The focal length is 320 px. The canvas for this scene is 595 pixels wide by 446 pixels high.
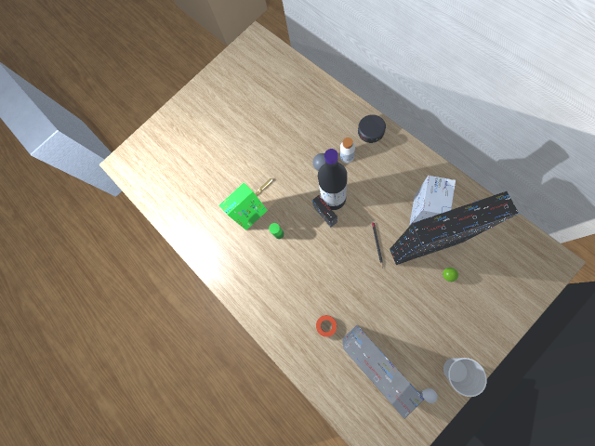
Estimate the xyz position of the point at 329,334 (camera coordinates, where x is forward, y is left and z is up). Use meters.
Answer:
(0.882, -0.089, -0.307)

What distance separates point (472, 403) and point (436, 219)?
26.26 inches

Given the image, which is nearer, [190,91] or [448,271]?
[448,271]

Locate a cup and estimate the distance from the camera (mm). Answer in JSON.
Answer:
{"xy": [465, 375], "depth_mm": 828}

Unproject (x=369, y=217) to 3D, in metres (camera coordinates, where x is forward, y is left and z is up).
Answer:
(0.968, -0.218, 0.015)

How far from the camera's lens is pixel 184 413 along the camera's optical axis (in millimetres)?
1579

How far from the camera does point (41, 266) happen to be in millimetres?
1884

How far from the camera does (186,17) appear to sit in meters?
2.222

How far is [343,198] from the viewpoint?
0.918 metres

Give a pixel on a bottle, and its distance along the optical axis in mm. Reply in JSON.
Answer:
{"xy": [347, 150], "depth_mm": 949}

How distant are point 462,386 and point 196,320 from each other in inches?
51.26

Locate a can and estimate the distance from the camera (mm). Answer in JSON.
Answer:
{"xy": [371, 128], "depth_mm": 1002}

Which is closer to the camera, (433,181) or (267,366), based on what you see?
(433,181)

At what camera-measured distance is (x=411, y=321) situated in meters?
0.880

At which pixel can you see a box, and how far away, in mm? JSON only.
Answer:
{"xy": [381, 372], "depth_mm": 661}

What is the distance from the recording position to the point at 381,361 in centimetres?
66.6

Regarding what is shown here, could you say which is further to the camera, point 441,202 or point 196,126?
point 196,126

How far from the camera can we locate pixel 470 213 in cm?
63.2

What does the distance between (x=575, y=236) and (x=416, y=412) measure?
0.777 meters

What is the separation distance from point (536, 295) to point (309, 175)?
719mm

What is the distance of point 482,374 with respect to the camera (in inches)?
29.97
